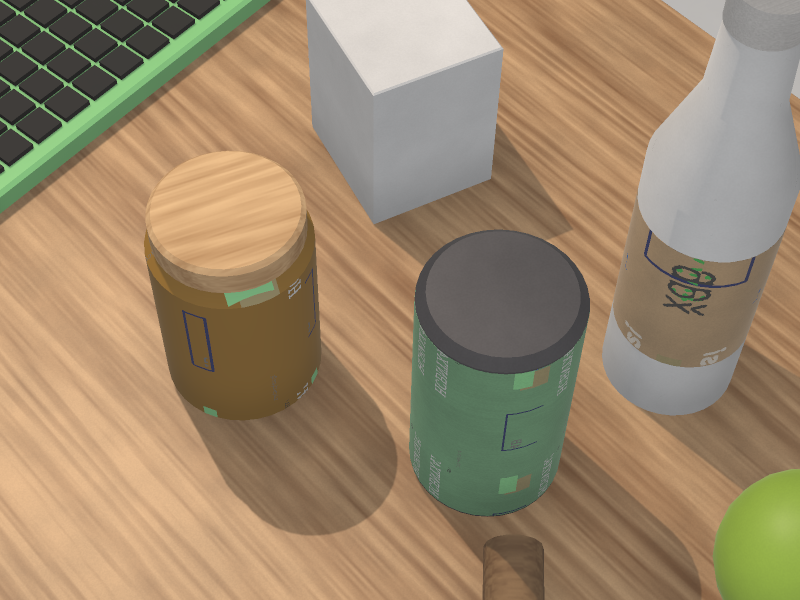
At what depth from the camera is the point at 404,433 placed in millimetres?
664

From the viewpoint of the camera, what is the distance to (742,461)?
65.8cm

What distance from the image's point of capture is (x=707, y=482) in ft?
2.139

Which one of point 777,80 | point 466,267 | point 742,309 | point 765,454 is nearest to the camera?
point 777,80

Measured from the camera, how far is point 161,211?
592 millimetres

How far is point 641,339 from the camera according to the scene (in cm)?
63.6

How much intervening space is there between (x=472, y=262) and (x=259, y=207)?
9.0cm

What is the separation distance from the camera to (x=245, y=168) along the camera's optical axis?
0.606 metres

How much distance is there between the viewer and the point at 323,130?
0.751m

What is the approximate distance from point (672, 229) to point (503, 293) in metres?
0.072

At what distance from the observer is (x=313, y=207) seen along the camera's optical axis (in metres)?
0.738

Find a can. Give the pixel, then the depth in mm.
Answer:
[494,369], 543 mm

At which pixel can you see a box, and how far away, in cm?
(404, 97), 66.7 cm

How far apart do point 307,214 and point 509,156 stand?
0.174 meters

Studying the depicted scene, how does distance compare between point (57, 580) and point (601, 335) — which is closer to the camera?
point (57, 580)

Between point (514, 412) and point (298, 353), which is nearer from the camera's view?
point (514, 412)

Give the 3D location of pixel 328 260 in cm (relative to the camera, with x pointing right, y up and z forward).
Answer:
(-3.4, 1.9, 71.9)

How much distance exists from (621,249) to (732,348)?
104mm

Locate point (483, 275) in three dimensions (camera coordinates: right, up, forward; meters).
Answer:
(0.031, 0.009, 0.564)
